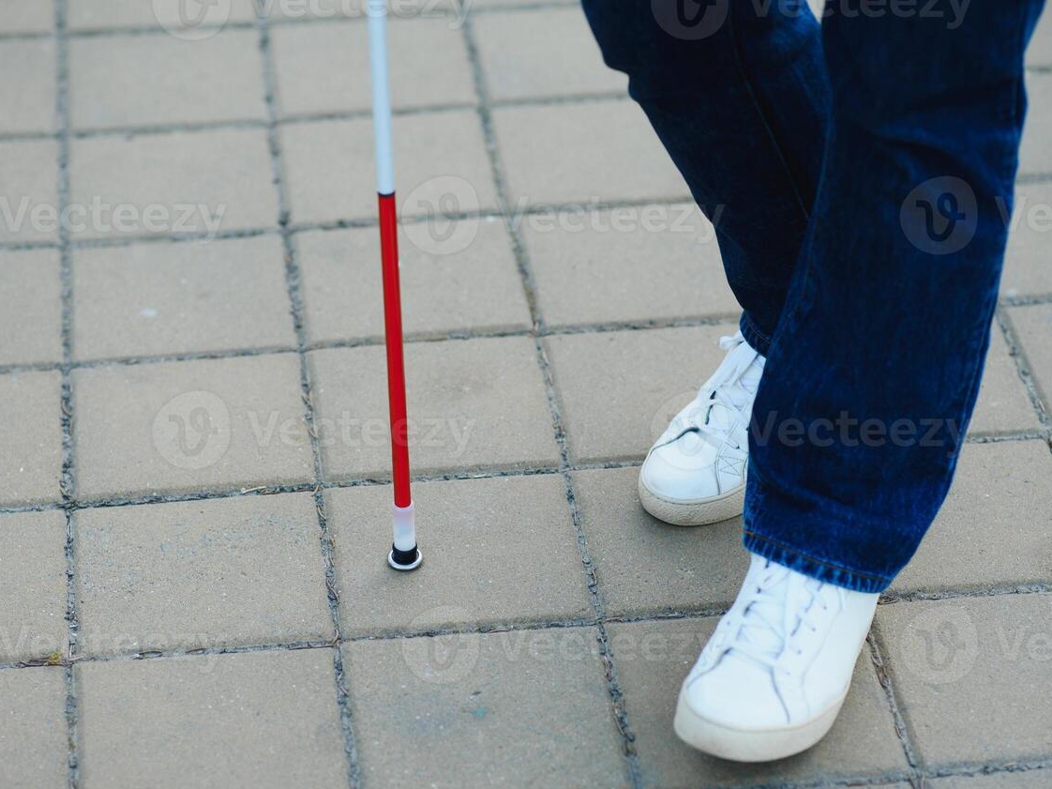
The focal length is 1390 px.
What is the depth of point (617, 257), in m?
2.447
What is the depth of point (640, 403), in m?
2.252
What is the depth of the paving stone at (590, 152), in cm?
265.8
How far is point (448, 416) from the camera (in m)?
2.201
